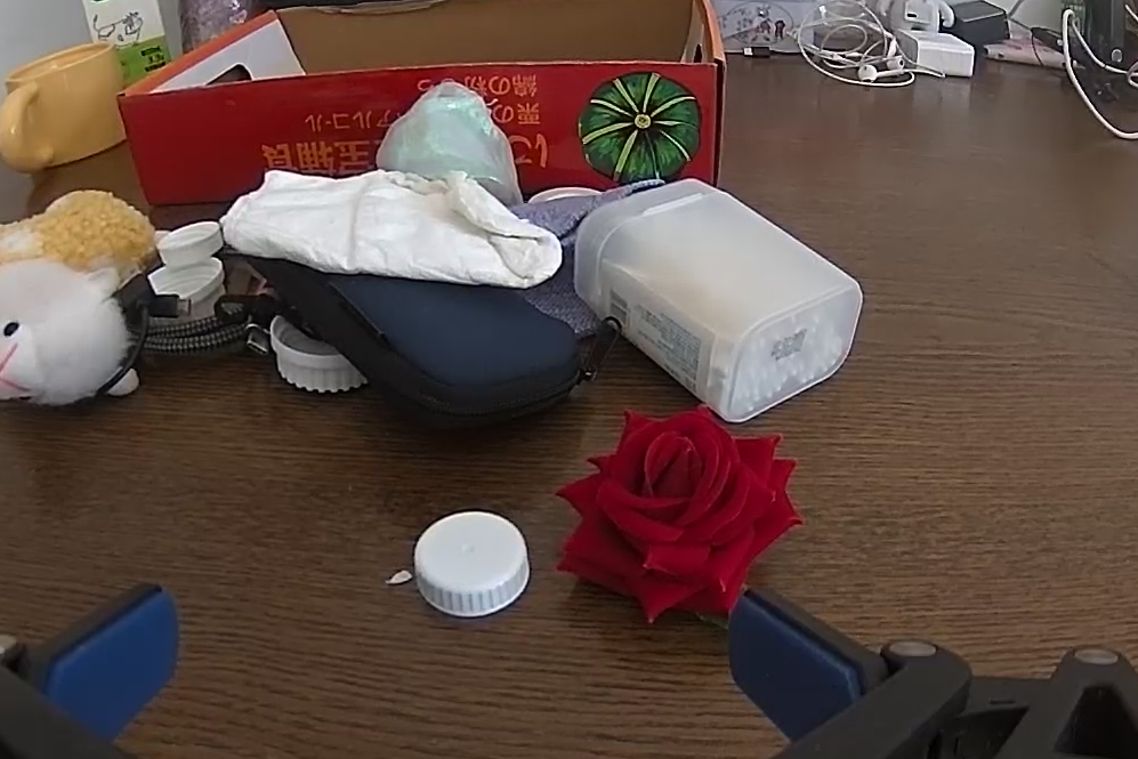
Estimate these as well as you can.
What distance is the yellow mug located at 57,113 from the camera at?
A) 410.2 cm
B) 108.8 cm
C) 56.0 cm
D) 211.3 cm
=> C
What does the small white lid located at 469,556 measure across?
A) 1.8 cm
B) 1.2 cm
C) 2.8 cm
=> C
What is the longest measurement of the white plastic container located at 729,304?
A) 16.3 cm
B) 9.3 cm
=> B
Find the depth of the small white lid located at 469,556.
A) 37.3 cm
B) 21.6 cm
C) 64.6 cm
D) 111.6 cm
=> B
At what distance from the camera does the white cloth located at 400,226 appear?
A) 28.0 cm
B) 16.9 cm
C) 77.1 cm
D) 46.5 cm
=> A
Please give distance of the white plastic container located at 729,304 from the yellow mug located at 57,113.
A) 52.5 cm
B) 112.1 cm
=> A
